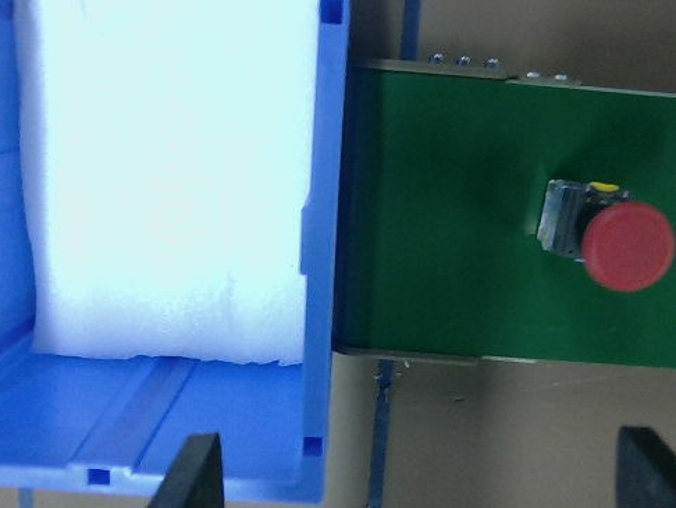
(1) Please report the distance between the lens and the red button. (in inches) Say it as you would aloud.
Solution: eleven inches
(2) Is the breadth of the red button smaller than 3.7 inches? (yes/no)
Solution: yes
